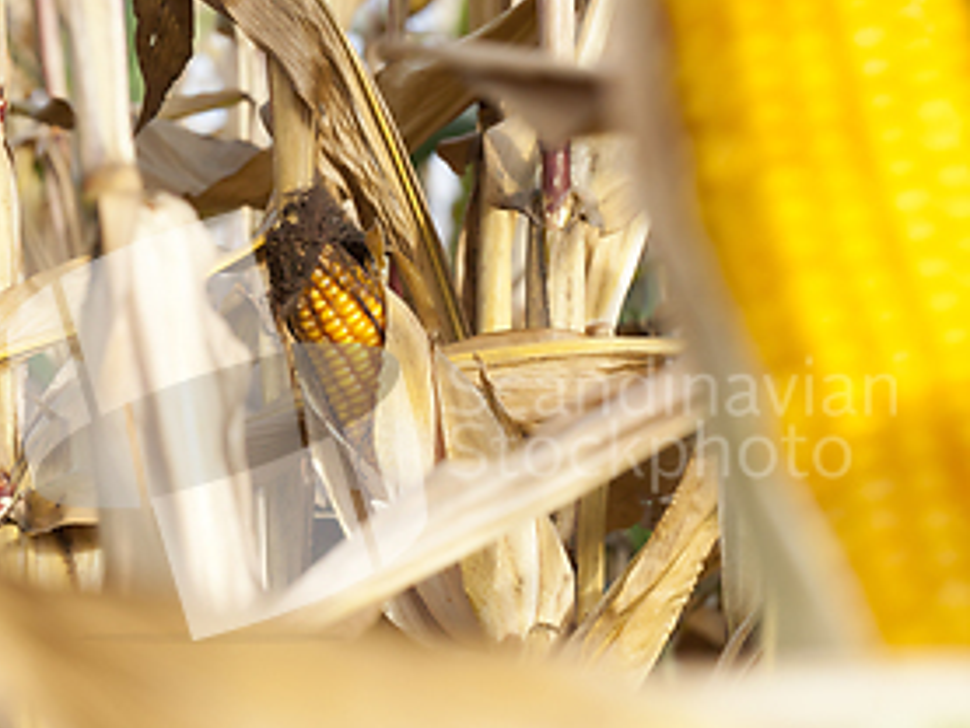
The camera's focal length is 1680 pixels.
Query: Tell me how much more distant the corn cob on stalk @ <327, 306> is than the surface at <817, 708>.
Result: 37 cm
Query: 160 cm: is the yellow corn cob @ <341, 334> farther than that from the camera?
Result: No
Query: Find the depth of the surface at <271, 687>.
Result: 34 cm
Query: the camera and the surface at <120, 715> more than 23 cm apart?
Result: Yes
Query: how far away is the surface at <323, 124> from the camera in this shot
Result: 73 cm
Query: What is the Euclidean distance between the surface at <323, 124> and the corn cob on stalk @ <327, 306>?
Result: 8 cm
